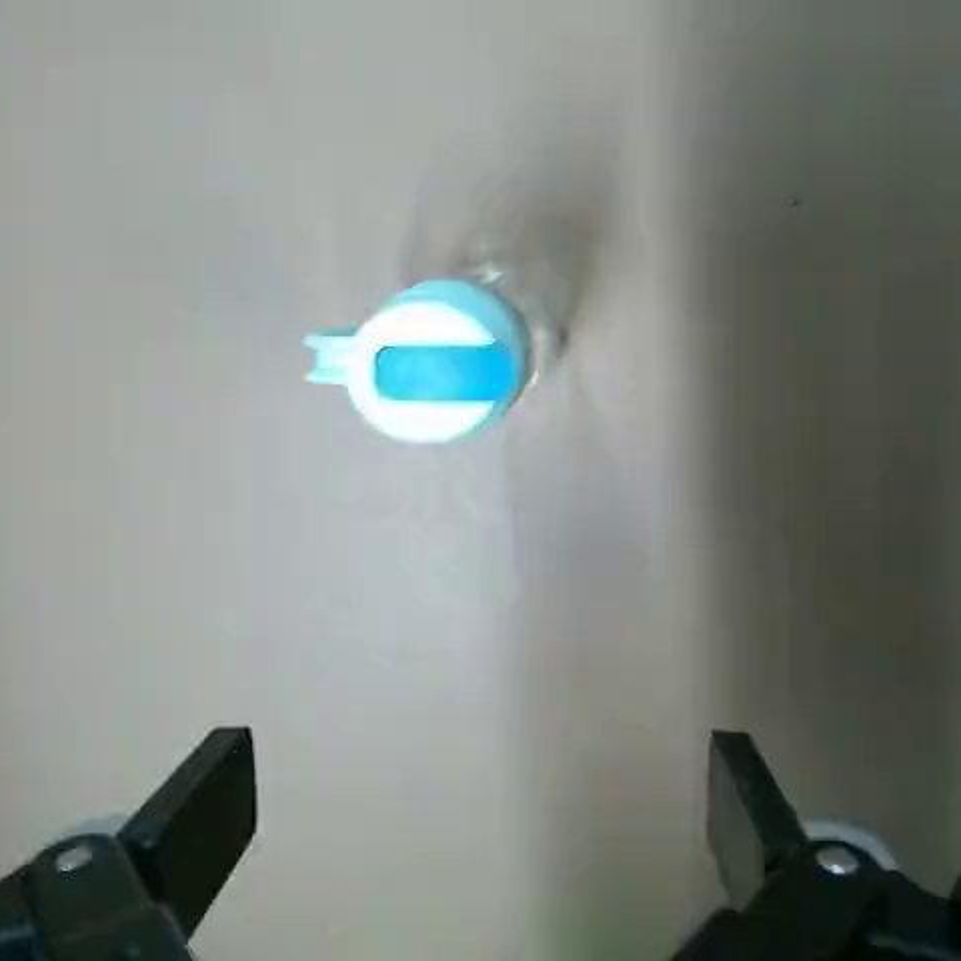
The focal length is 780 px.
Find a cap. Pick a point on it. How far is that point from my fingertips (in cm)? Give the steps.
Where the fingertips would meet: at (486, 743), depth: about 15.6 cm
Cap: at (433, 369), depth: about 29.7 cm
Forward = object depth - fingertip depth = 29.7 - 15.6 = 14.1 cm
Right of the fingertips: about -2.8 cm
Down from the fingertips: about -9.7 cm
Distance = sqrt(forward^2 + right^2 + down^2) = sqrt(14.1^2 + (-2.8)^2 + (-9.7)^2) = 17.3 cm
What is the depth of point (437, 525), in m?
0.519
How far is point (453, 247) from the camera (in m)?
0.469
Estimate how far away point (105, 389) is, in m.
0.513
